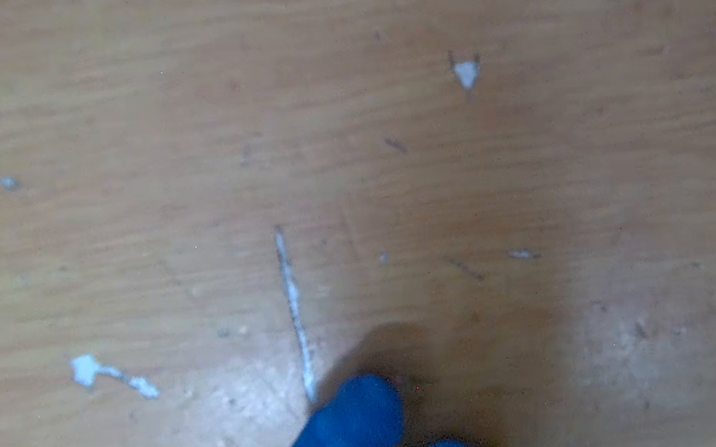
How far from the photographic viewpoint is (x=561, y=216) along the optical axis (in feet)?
0.244

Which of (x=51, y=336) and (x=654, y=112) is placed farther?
(x=51, y=336)

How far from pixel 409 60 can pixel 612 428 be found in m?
0.070

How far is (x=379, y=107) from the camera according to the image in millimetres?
76

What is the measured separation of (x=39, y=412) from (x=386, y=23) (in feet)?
0.309

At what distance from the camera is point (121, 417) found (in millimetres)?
101

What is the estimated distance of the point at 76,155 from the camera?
0.287 ft

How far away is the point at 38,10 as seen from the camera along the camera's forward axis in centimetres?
8.2

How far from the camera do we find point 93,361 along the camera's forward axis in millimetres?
99

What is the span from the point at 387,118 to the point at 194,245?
0.039 metres

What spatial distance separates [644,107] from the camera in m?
0.068

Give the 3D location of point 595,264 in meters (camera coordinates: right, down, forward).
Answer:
(0.040, 0.006, 0.075)

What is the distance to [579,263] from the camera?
76 mm

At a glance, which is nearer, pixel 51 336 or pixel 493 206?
pixel 493 206

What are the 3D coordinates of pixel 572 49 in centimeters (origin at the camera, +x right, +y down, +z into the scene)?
(3.2, -2.4, 6.8)

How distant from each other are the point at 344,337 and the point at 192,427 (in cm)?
3.5

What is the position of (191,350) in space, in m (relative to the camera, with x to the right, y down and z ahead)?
(-0.029, 0.021, 0.094)

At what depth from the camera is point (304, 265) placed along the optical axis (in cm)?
8.5

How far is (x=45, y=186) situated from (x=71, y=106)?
1.4cm

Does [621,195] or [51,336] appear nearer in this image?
[621,195]
